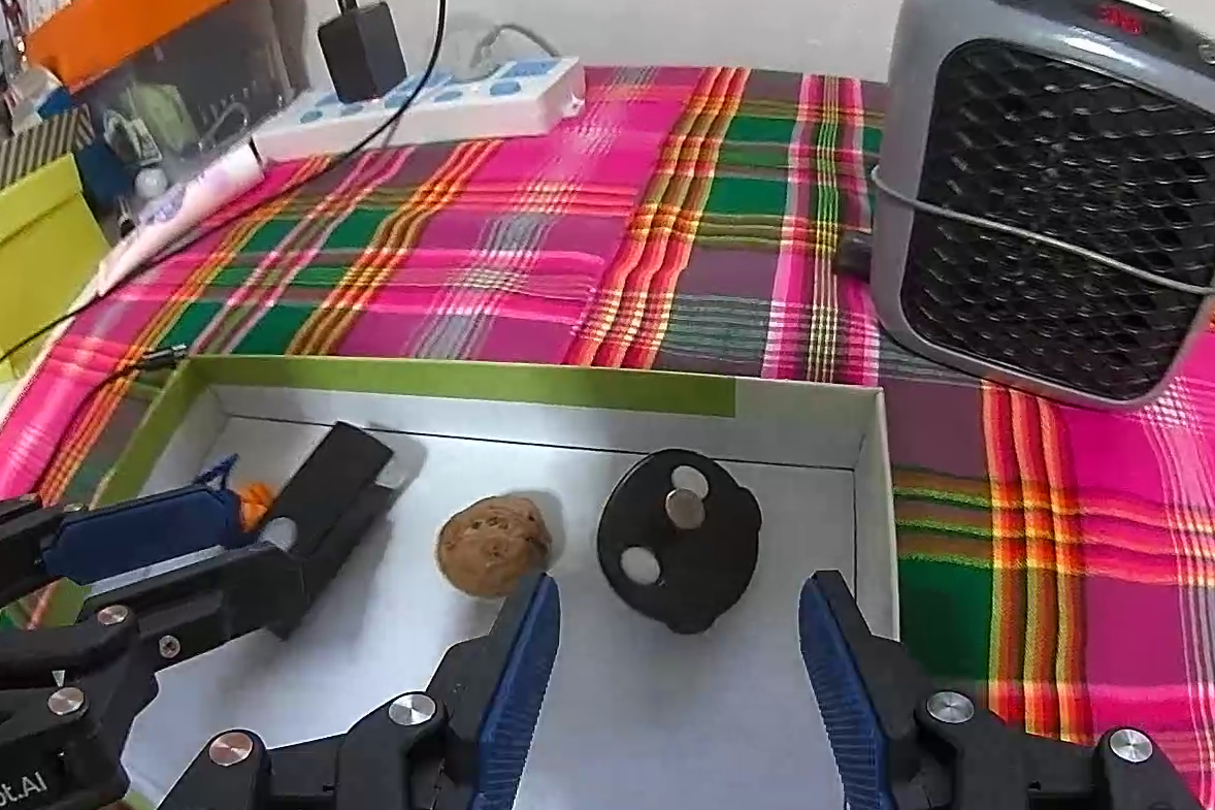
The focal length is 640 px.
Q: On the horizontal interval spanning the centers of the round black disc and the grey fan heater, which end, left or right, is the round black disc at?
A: left
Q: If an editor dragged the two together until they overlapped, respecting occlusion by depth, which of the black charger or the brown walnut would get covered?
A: the black charger
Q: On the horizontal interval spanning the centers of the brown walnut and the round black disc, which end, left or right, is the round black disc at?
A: right
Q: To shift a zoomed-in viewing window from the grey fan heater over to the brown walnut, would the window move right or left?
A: left
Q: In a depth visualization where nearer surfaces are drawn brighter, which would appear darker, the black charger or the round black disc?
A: the black charger
